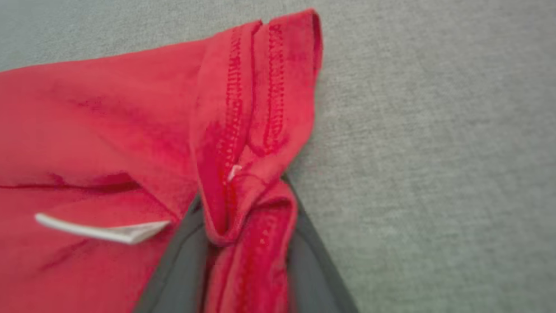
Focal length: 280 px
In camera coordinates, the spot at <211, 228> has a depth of 7.6 centimetres.
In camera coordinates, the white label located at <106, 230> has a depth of 8.8 centimetres.
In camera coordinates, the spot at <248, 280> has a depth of 7.0 centimetres.
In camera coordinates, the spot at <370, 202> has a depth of 9.4 centimetres.
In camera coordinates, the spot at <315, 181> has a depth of 9.9 centimetres.
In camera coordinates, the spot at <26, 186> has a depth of 10.7 centimetres.
